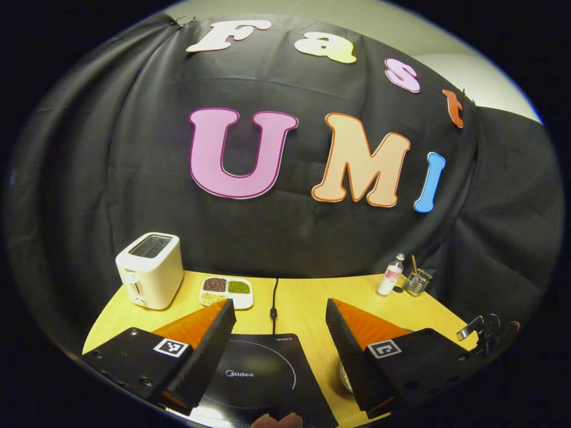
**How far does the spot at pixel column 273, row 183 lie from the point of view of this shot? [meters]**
0.522 m

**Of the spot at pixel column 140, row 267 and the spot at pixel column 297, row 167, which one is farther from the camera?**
the spot at pixel column 297, row 167

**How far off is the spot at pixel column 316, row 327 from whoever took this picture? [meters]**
0.409 m

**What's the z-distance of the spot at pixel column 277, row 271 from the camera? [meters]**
0.620 m

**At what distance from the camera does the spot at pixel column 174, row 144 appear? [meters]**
0.447 m

